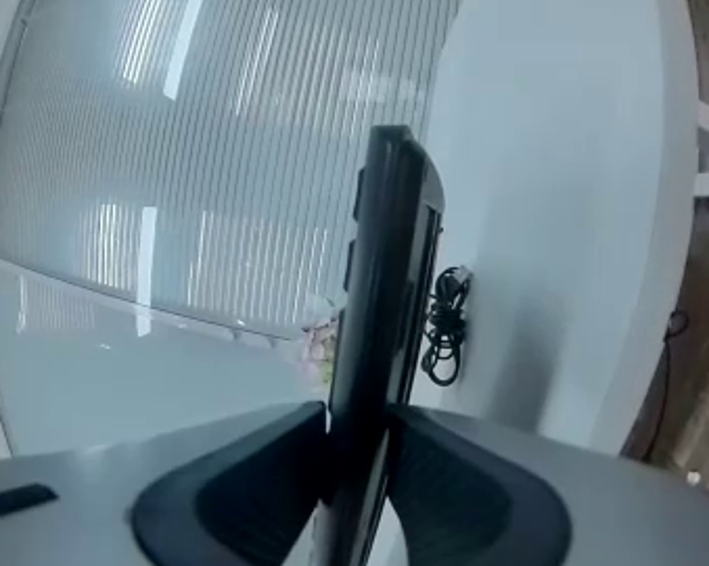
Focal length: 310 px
depth from camera for pixel column 208, row 157 24.9 inches
How far into the scene is pixel column 507, row 410, counting from the camera? 5.2 inches
If you measured straight from pixel column 507, row 410 to pixel column 561, row 222 with a ruler, what would you get? 3.4 inches
Estimate depth: pixel column 494, row 464. 2.6 inches
Which is at less depth: pixel column 561, row 222 or pixel column 107, row 339? pixel column 561, row 222
Estimate how far from the lens pixel column 473, row 460 is. 2.7 inches
From the viewpoint of this shot, is pixel column 103, row 320 under 61 inches away? Write 1 for yes and 0 for no. 1
